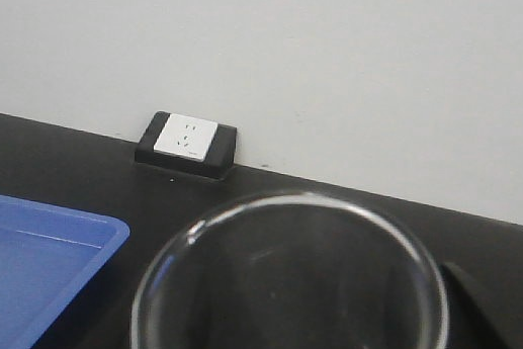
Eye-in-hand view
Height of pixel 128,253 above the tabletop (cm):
0.0
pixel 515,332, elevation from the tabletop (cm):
27.1
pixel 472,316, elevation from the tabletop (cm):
26.8
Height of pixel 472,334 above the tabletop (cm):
26.6
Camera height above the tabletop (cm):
32.0
